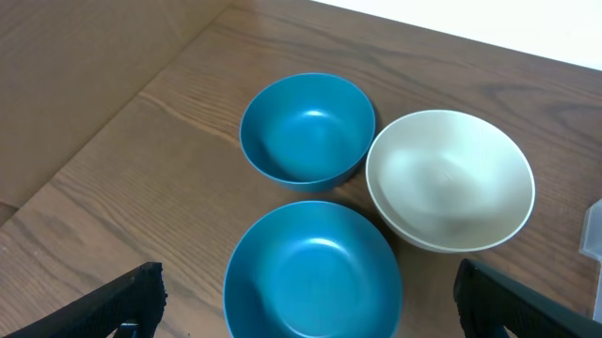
- How far left/right must the TCP travel to sit in line with the blue bowl near [312, 282]? A rough figure will do.
- To be in line with the blue bowl near [312, 282], the fingertips should slide 1 cm right.
- Find the gripper-frame vertical offset from the pointing axis to the blue bowl near [312, 282]. A rough figure will do.
- To line the gripper up with the blue bowl near [312, 282] in its own frame, it must move 19 cm down.
- does the gripper need to shift left to line up with the white cup near [450, 179]
(Y/N)
- N
- Tell me how far into the scene the white cup near [450, 179] sits, measured from the camera. A rough figure will do.
- By my estimate, the white cup near [450, 179] is 39 cm from the camera.
